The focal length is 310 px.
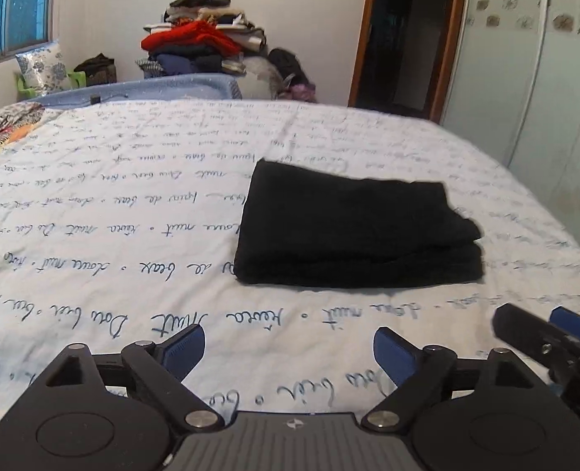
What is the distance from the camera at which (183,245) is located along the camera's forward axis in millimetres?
301

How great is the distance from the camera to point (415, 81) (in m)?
3.231

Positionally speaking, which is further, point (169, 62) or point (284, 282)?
point (169, 62)

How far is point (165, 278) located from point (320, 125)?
1.820 ft

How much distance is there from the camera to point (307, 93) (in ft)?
7.788

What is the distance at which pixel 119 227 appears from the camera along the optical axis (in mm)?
318

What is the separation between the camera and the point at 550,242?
0.382m

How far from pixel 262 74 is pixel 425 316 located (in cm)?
233.7

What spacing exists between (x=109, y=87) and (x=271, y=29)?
5.448 feet

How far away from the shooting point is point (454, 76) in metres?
1.436

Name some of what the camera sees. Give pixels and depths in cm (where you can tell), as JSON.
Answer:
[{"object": "bed", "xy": [90, 235], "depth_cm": 30.0}, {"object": "blue basket", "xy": [140, 89], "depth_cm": 122.5}, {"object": "pants", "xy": [356, 226]}, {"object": "dark doorway", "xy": [401, 44], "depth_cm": 297.9}, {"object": "script-printed sheet", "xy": [132, 210], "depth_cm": 34.9}]

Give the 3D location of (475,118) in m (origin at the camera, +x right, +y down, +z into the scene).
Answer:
(0.896, -0.590, 1.241)

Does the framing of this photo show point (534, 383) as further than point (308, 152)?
No

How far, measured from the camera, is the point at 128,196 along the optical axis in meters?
0.373

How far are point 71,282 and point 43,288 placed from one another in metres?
0.034

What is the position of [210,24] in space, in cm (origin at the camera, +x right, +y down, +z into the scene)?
(-58.4, -157.2, 185.2)

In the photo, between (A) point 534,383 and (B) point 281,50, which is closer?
(A) point 534,383

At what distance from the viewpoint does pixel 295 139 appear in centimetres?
58.8
